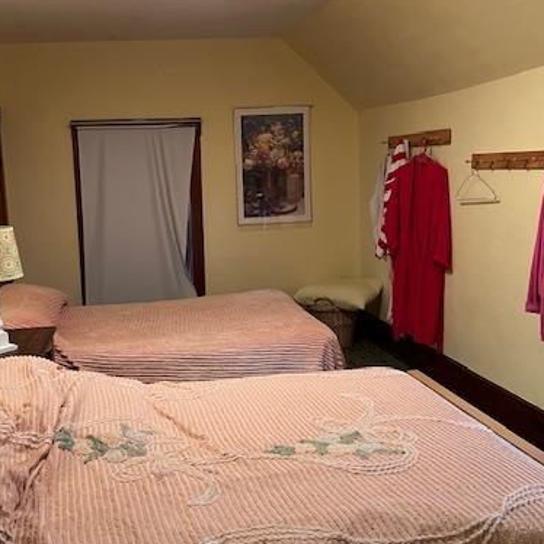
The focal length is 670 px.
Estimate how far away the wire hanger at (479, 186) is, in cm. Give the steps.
Edge pixels: (455, 199), (500, 199)
Physical size: about 25.8 cm
Size in pixels = 500 - 455 = 45 px
Depth = focal length * physical size / size in pixels = 670 * 25.8 / 45 = 384.1 cm
